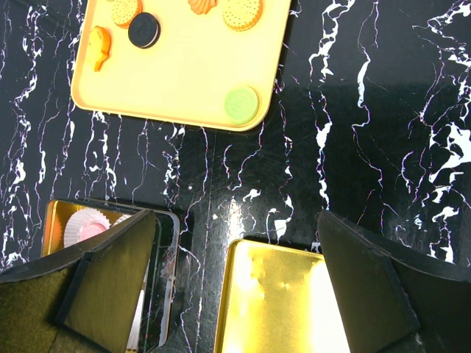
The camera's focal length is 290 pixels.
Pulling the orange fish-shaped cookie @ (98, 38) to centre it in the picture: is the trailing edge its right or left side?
Left.

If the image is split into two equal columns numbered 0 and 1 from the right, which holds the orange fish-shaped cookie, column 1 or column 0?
Column 1.

